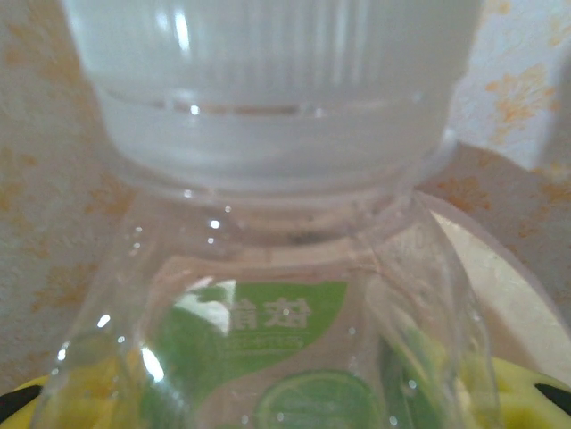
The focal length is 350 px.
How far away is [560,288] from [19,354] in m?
0.548

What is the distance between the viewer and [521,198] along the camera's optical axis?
0.362 m

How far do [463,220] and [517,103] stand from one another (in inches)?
5.45

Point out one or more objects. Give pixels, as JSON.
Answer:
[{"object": "clear green-labelled bottle", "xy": [285, 313]}]

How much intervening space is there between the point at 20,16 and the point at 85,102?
0.194 ft

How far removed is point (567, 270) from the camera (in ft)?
1.221

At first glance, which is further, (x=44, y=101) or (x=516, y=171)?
(x=516, y=171)

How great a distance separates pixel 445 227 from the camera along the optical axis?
267 mm

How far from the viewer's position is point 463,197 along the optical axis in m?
0.403

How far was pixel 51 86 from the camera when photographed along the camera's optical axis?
22.0 cm

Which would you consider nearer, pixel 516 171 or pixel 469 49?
pixel 469 49

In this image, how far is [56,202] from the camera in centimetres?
26.2

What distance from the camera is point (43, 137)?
231mm

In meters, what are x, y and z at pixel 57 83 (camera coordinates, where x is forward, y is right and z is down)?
(0.222, -0.143, -0.084)

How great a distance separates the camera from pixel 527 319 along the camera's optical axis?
0.224 metres

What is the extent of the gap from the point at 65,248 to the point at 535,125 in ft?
1.397

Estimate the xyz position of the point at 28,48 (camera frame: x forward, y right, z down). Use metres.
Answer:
(0.202, -0.146, -0.097)

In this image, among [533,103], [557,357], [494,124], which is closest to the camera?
[557,357]
